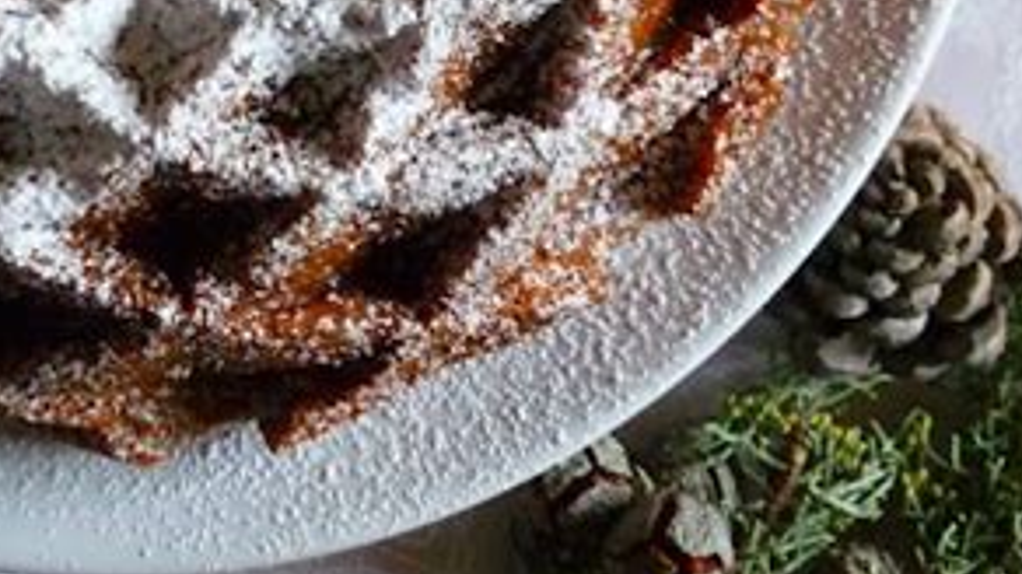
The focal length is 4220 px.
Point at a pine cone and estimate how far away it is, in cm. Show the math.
Location: (915, 260)
Edge pixels: (852, 372), (981, 148)
Apparent size = sqrt((981 - 852)^2 + (372 - 148)^2) = 258 px
Real size ≈ 4.3 cm
Distance = focal length * real size / apparent size = 4220 * 4.3 / 258 = 70.3 cm
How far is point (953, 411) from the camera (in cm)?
72.6
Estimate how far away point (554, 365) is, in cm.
65.6
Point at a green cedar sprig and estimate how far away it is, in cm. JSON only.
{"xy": [946, 491], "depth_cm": 71.5}
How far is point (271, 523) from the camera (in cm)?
65.1
